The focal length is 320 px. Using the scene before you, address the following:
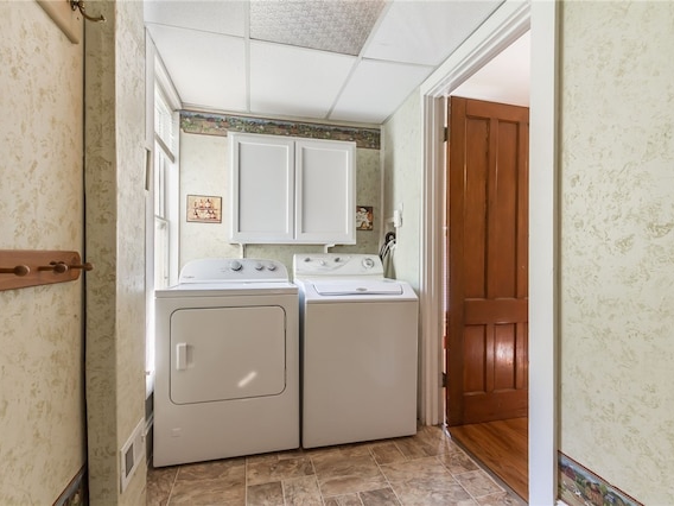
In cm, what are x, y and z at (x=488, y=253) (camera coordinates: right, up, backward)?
(103, 0, -219)

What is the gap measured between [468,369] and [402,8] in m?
2.12

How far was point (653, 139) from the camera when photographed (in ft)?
2.91

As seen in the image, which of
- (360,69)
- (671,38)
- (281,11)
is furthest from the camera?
(360,69)

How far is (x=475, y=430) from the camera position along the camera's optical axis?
6.94 feet

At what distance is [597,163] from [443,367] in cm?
158

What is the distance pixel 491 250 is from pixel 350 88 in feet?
4.90

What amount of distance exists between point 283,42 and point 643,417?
218cm

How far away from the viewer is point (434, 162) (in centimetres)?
214

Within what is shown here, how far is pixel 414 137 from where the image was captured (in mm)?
2281

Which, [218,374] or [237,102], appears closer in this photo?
[218,374]

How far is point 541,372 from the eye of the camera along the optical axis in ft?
4.03

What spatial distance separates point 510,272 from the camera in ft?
7.33

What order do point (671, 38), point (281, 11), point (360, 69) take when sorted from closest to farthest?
point (671, 38) < point (281, 11) < point (360, 69)

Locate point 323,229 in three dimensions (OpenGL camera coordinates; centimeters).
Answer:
(-11, 18, -254)

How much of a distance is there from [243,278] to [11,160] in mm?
1597

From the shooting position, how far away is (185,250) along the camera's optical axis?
2.54 meters

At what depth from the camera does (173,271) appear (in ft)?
8.13

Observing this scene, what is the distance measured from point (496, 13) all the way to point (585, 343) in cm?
150

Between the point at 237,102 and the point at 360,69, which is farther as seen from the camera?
the point at 237,102

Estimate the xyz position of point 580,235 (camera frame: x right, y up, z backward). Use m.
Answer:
(0.83, 0.06, -1.10)

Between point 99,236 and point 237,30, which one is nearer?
point 99,236

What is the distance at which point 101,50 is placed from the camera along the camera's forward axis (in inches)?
38.1
